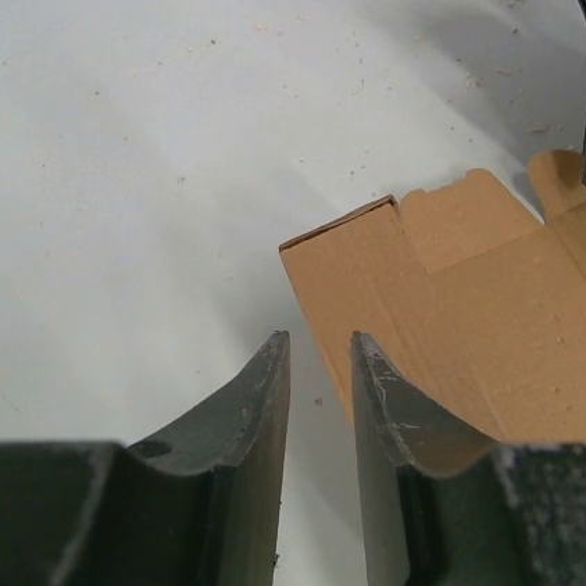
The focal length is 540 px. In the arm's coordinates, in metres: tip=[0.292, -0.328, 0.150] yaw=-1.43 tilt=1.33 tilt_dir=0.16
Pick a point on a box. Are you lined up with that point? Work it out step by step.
Box: at (532, 338)
Spot straight below the gripper: (341, 425)
Gap right in the picture ≈ 0.102 m
Gap up in the picture ≈ 0.043 m
Picture right, in the arm's axes = (cos(yaw), sin(yaw)) = (cos(-1.43), sin(-1.43)) = (0.140, -0.990)
Picture up, in the arm's axes = (-sin(yaw), cos(yaw)) = (0.990, 0.140)
Move = gap right × picture right + gap up × picture up = 0.102 × (0.140, -0.990) + 0.043 × (0.990, 0.140) = (0.057, -0.095) m
Target = tip + move = (0.292, -0.328) + (0.057, -0.095) = (0.349, -0.423) m
Distance to move = √(0.057² + (-0.095)²) = 0.111 m
Lined up (within 0.02 m)? 0.111 ≥ 0.02, so no
